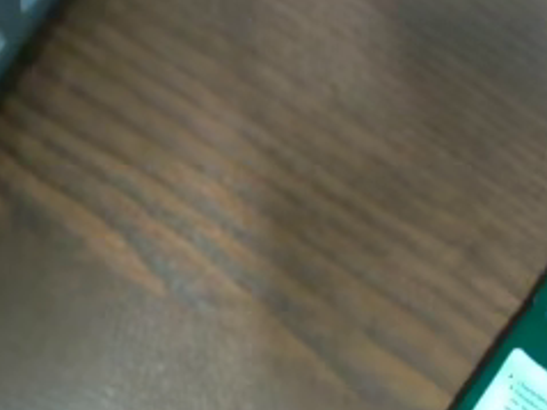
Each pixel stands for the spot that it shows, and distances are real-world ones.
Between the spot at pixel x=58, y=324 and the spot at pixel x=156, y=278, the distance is 1.4 in.
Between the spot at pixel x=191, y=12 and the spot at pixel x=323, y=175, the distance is 3.1 in.
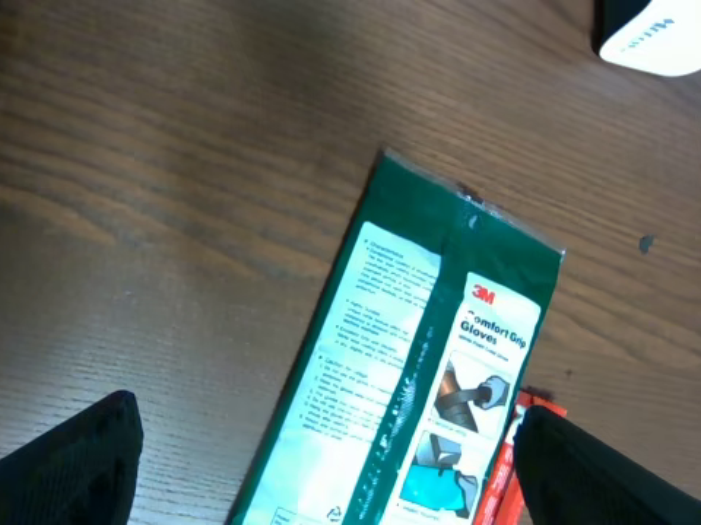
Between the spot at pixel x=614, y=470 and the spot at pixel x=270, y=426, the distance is 8.3 in.
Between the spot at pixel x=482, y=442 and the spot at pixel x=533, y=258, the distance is 4.6 in.
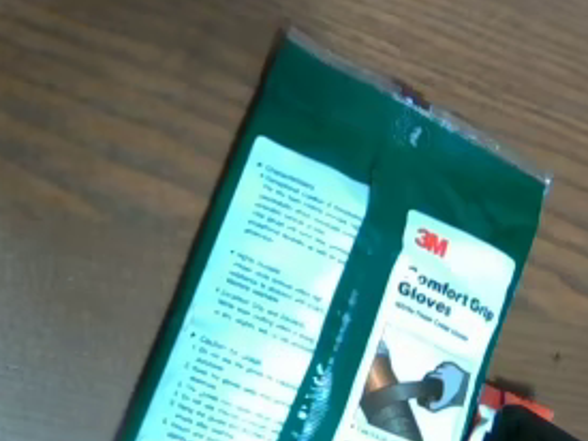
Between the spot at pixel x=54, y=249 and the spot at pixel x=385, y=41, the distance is 6.4 in.
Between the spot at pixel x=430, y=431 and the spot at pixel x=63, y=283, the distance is 6.1 in.
